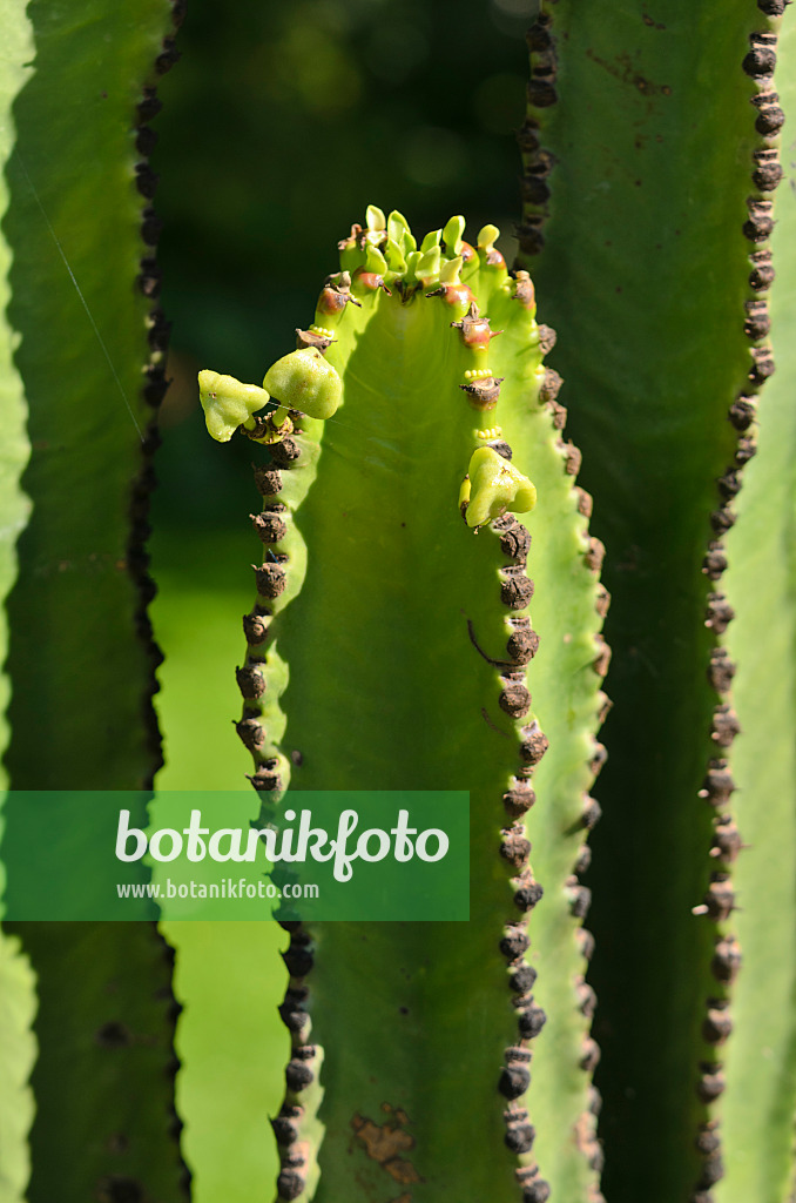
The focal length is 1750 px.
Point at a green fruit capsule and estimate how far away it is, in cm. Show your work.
Position in the image: (496, 488)
Edge pixels: (480, 448), (505, 511)
Apparent size = √((505 − 480)² + (511 − 448)²) = 68 px
Physical size ≈ 1.0 cm
Distance from the camera = focal length × physical size / apparent size = 1750 × 1.0 / 68 = 25.7 cm
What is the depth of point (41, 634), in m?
0.32
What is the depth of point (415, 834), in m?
0.29
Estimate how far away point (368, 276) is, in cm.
26.8
